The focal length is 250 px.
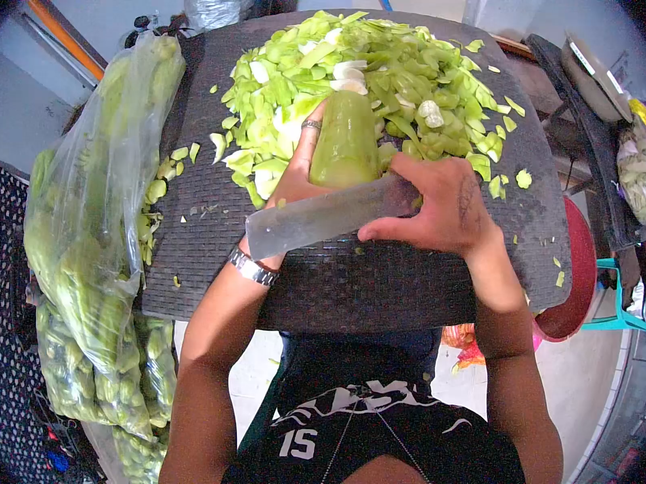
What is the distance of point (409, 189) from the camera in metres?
0.236

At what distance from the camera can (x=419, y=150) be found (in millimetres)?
346

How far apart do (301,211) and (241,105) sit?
0.297 metres

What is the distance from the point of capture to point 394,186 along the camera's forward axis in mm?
230

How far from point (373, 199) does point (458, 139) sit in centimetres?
24.8

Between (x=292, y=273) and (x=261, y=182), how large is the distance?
5.73 inches

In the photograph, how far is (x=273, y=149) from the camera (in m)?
0.359

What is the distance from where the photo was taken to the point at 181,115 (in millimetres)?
405

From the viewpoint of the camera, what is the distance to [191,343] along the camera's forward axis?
0.885 ft

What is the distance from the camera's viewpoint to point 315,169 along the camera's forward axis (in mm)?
233

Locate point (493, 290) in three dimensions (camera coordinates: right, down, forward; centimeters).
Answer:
(19.1, 5.5, 22.7)

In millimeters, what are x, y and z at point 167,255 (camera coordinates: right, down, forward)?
(-259, 24, 358)

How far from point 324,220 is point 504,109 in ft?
1.523

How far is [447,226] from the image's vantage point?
217mm

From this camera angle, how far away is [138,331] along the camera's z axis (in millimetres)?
770

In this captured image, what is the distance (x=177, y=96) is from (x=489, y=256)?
64.0 cm

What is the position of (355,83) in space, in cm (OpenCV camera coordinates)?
(5.0, -23.8, 31.9)

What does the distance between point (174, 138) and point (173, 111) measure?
0.278ft
